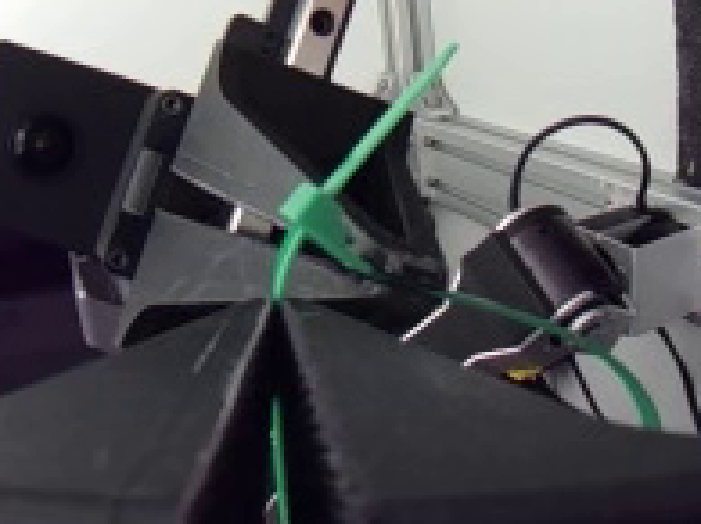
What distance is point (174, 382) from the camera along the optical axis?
0.234 feet

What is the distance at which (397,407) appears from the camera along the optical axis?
69mm

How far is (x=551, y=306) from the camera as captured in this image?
1.372 feet

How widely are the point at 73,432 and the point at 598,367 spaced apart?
65.9cm

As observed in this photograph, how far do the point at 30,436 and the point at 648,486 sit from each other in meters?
0.039

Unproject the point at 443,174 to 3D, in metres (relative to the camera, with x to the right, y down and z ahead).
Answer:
(0.088, -0.081, 0.760)

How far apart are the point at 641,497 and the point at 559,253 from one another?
0.397 m

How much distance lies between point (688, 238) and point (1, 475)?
0.474 metres

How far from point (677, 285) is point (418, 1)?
0.428 m

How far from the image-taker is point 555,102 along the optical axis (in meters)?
0.627

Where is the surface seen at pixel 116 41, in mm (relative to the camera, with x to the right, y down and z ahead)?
(-213, -198, 703)

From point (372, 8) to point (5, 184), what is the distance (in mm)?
647

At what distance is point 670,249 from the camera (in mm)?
459

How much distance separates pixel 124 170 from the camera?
205 millimetres

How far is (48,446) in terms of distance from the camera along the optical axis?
50mm

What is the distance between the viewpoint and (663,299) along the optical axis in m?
0.467

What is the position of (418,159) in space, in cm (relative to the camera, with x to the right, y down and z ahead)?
(6.7, -9.9, 79.1)

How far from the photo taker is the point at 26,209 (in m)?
0.199
